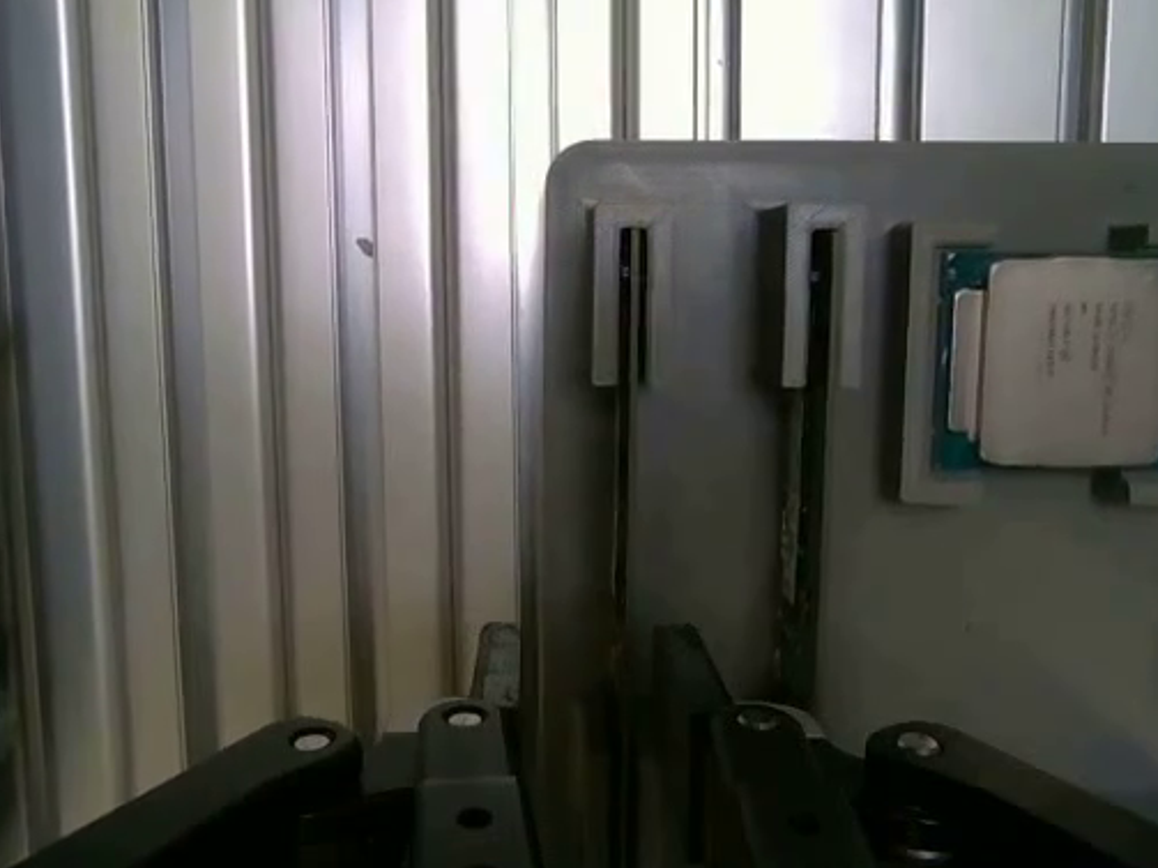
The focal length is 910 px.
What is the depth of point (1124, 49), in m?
0.19
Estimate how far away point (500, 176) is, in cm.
20.2
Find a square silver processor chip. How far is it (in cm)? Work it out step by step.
Position in the image: (1080, 328)
Endpoints: (1077, 259), (1077, 466)
Size in pixels = 466 - 259 = 207 px
Physical size ~ 4.2 cm
Distance from the camera = focal length * physical size / size in pixels = 910 * 4.2 / 207 = 18.5 cm
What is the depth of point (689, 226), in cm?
19.2
